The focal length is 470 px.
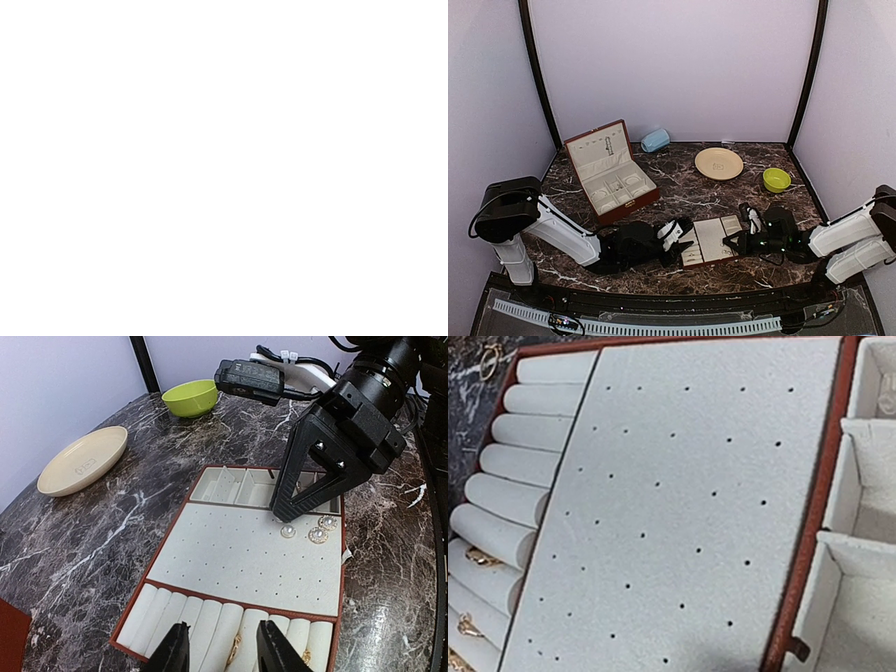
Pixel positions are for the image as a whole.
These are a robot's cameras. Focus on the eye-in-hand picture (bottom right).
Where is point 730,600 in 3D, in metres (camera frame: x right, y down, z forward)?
(0.013, 0.022, 0.107)

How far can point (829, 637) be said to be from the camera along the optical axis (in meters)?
0.107

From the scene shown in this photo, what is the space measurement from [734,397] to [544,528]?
7.6 centimetres

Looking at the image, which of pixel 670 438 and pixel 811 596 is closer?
pixel 811 596

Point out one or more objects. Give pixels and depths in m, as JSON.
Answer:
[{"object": "perforated board", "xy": [671, 513], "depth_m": 0.124}]

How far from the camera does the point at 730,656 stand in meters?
0.103

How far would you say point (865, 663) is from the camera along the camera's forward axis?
0.100m

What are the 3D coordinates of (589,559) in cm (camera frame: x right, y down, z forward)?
(-2.4, 1.6, 13.7)

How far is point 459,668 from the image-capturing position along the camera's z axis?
0.547 ft

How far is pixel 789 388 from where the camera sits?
0.368 feet

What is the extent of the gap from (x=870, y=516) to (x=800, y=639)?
0.116 feet

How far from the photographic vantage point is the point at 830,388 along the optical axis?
0.105m

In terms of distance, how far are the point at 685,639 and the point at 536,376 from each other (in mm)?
127

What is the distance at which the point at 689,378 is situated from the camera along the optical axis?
0.436 ft

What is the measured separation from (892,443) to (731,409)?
0.143ft

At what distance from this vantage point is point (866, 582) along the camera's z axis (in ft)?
0.345

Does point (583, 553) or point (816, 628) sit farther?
point (583, 553)

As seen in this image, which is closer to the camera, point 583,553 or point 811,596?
point 811,596
